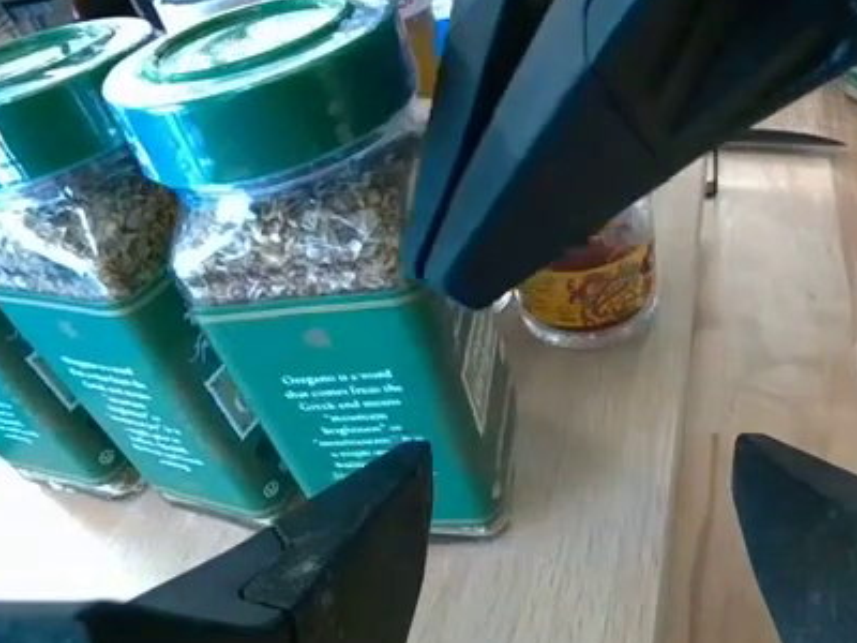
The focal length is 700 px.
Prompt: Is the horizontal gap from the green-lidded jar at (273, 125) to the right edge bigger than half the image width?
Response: yes

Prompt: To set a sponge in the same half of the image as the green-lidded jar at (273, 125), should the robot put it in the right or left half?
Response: left

